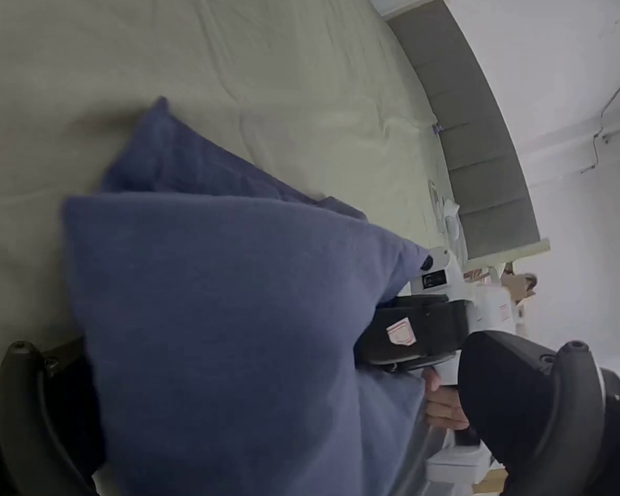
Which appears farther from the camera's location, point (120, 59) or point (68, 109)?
point (120, 59)

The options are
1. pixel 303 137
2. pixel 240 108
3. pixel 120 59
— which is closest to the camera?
pixel 120 59

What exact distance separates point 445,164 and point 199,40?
0.976 metres

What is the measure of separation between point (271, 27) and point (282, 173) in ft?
0.560

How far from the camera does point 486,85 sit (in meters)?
0.848

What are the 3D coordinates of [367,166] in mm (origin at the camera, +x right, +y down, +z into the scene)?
(78, -108, 386)

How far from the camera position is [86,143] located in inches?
3.84

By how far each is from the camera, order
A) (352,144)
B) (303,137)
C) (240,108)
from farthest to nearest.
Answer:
(352,144) > (303,137) > (240,108)

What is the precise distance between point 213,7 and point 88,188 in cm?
18.2

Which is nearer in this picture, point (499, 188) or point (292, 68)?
point (292, 68)

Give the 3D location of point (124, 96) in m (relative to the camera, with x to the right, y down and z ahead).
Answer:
(-0.091, -0.070, 0.113)

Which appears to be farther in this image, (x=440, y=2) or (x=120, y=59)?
(x=440, y=2)

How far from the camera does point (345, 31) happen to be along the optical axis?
0.481 m

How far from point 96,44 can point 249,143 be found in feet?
0.384

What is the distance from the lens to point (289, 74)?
0.847ft

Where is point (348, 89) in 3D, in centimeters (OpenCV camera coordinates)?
(5.8, -23.3, 39.6)

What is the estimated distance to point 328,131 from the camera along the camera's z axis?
305 millimetres

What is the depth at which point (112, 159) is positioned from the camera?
0.108 m

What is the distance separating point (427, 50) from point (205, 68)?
113.5 centimetres

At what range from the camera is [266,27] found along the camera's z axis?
9.31 inches

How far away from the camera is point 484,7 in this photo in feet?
3.340

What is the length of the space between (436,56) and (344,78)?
0.830 meters

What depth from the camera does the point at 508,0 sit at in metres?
0.953
